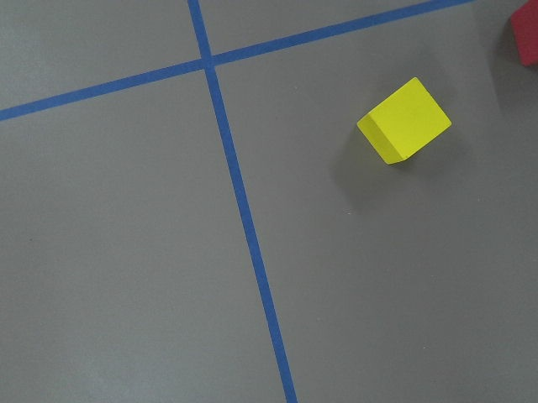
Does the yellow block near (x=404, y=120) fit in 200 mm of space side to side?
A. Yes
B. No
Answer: A.
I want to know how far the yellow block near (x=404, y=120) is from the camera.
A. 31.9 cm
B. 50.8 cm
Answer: A.
